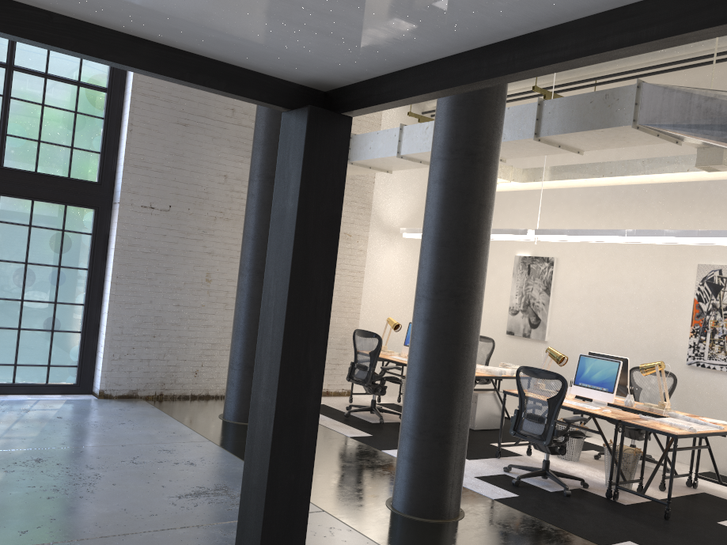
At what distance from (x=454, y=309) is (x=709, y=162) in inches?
99.2

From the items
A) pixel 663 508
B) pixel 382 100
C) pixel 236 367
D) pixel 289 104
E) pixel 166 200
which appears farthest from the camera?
pixel 166 200

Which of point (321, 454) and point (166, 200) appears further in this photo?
point (166, 200)

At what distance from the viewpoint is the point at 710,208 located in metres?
8.25

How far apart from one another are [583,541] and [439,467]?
3.80 ft

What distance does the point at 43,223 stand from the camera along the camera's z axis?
312 inches

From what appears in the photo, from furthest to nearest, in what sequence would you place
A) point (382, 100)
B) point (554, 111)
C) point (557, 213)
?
point (557, 213) → point (554, 111) → point (382, 100)

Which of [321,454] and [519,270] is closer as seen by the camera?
[321,454]

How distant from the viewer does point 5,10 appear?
1.69 metres

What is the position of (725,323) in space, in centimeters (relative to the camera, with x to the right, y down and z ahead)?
(405, 58, 793)

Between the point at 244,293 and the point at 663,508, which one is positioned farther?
the point at 244,293

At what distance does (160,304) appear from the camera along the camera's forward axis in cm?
845

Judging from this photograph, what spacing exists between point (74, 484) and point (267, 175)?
3.87 m

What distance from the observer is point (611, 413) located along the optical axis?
6599mm

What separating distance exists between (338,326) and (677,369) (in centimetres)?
441

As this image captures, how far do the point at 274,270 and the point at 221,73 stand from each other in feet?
1.95

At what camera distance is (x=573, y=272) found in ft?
31.8

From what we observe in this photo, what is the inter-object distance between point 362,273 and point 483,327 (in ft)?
7.15

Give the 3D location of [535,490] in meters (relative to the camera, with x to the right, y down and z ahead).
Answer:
(1.54, 1.96, 6.28)

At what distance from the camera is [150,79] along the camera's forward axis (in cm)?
824

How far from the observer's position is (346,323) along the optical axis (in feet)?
33.1

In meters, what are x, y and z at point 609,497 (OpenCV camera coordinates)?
(2.20, 2.02, 6.28)

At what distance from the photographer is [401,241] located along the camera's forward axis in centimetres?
1060
